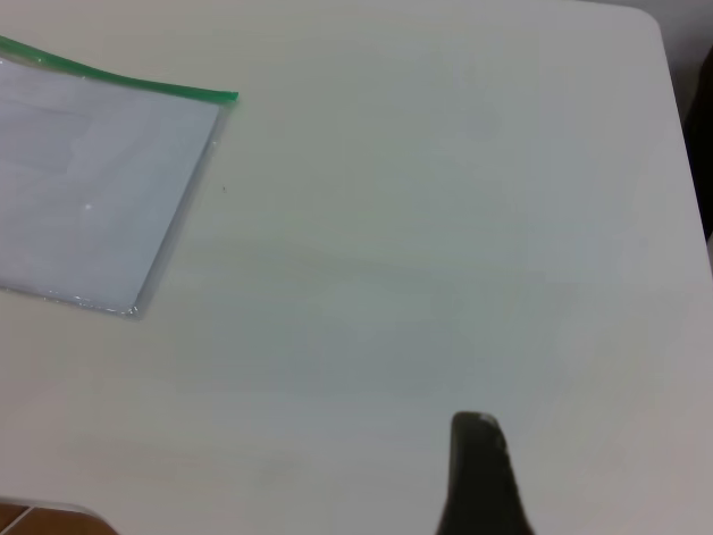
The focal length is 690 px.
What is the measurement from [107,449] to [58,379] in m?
0.064

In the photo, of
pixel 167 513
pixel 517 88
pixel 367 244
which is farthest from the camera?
pixel 517 88

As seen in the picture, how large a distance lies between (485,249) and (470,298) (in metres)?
0.050

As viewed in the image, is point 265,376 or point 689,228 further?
point 689,228

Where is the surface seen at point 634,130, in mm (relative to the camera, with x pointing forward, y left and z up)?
(649, -257, 128)

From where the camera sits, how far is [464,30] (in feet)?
2.328

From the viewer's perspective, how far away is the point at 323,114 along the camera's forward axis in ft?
2.080

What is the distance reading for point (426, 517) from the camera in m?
0.449

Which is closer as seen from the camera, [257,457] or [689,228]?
[257,457]

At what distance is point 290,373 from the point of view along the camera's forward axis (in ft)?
1.627

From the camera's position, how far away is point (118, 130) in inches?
23.84

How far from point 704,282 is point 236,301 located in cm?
37.3

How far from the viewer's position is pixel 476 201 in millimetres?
591

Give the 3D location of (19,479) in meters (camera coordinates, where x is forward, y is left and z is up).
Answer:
(0.445, 0.216, -0.136)

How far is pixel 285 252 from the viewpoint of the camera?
21.67 inches

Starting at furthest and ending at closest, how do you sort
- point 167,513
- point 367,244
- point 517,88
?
point 517,88 > point 367,244 > point 167,513

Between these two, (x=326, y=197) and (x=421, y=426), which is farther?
(x=326, y=197)

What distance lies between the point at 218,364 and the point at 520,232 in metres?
0.268

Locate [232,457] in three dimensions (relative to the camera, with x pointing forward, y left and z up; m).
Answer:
(0.461, 0.083, -0.127)

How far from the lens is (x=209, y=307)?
52.0cm

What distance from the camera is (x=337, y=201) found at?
581mm

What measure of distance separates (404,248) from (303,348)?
12.1cm

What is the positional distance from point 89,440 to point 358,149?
1.057 ft
